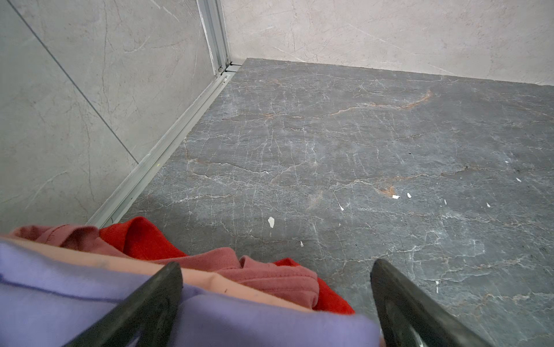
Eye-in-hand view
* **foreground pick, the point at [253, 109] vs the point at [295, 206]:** The point at [295, 206]
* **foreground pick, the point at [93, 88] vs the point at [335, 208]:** The point at [335, 208]
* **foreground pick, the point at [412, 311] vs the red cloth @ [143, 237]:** The point at [412, 311]
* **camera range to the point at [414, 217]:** 184mm
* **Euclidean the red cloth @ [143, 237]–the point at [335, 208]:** 178mm
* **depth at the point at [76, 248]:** 163mm
